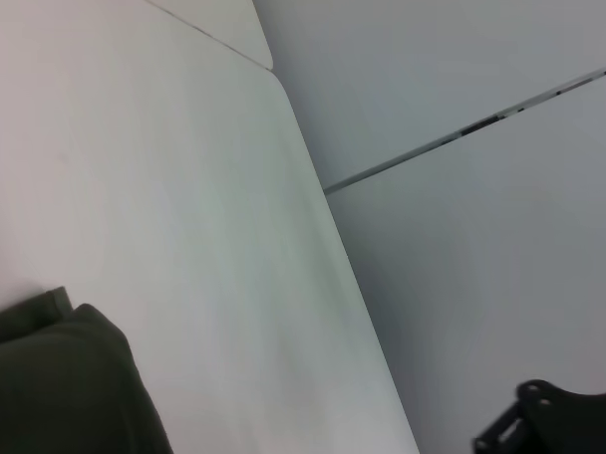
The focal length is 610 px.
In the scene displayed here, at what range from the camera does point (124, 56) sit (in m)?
0.400

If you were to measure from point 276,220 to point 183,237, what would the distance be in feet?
0.504

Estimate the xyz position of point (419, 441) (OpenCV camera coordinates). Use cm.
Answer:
(12.8, 23.8, 67.3)

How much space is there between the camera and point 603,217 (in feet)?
1.977

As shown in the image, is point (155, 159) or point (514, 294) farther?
point (514, 294)

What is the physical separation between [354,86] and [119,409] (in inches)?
20.34

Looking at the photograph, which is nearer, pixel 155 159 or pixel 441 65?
pixel 155 159

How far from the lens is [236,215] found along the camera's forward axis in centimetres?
45.8

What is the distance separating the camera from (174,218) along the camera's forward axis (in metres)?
0.380

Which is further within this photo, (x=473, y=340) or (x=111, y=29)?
(x=473, y=340)

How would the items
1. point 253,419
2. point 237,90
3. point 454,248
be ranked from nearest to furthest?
point 253,419
point 237,90
point 454,248

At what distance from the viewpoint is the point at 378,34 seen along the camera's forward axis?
67.1cm

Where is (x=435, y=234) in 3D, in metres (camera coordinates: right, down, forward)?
(0.143, 0.008, 0.661)

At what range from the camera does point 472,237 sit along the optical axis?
0.647 meters

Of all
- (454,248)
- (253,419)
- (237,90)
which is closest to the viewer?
(253,419)

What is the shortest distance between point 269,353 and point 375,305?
28.4cm

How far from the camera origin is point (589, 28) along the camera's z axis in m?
0.596

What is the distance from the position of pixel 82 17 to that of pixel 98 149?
0.095 meters

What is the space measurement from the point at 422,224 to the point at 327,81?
0.195 m

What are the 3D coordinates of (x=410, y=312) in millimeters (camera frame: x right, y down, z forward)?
(119, 95, 675)

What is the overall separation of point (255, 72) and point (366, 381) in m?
0.327

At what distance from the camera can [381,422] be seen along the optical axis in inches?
22.37

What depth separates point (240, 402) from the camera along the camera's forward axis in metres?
0.367
